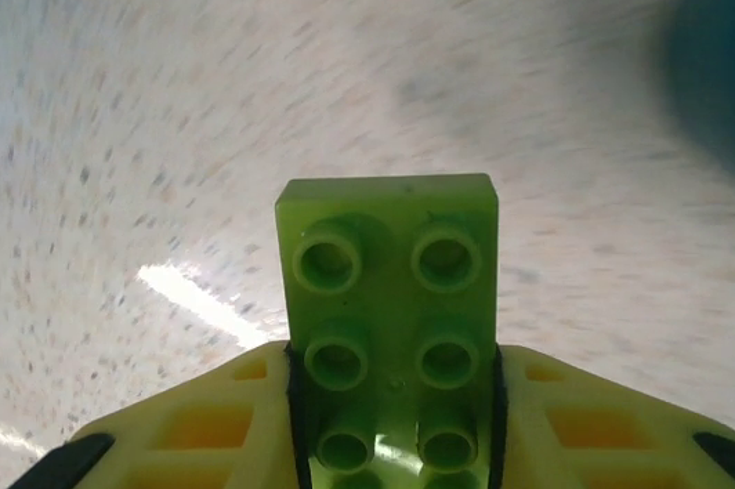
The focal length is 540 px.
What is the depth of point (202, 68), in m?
0.178
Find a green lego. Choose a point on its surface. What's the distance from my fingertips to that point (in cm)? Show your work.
Where the fingertips would meet: at (399, 376), depth ≈ 9.3 cm
Green lego: at (387, 256), depth ≈ 7.6 cm
Forward = object depth - fingertip depth = 7.6 - 9.3 = -1.7 cm
Right of the fingertips ≈ -0.2 cm
Down from the fingertips ≈ -2.3 cm
Total distance = √(forward² + right² + down²) = √((-1.7)² + (-0.2)² + (-2.3)²) = 2.9 cm
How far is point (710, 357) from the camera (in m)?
0.179
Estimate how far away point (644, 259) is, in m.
0.177
